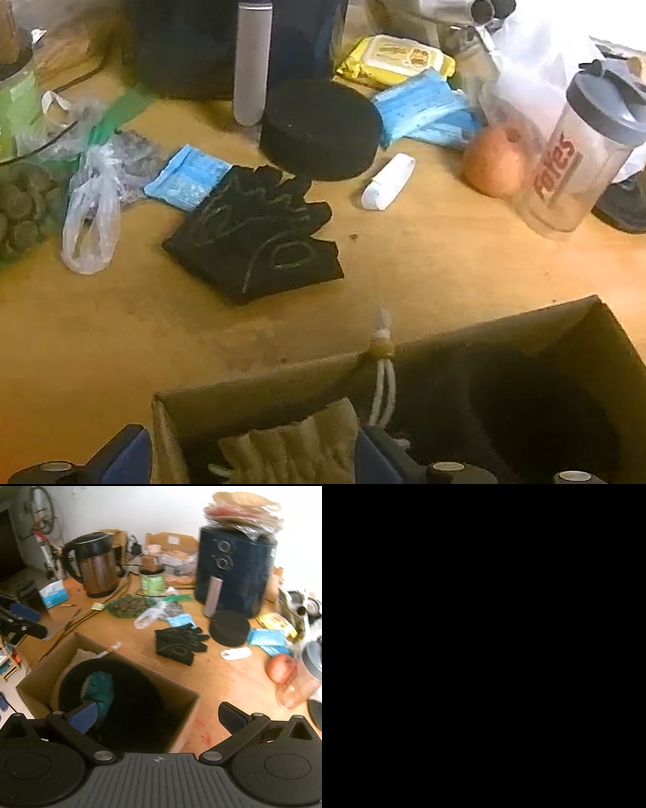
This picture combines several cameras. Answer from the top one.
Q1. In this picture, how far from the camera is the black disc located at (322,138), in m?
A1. Roughly 0.542 meters from the viewpoint.

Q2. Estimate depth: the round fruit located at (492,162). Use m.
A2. Maybe 0.552 meters.

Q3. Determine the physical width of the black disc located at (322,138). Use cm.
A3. I'd say 12.4 centimeters.

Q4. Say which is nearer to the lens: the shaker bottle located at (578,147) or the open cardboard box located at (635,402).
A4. That would be the open cardboard box.

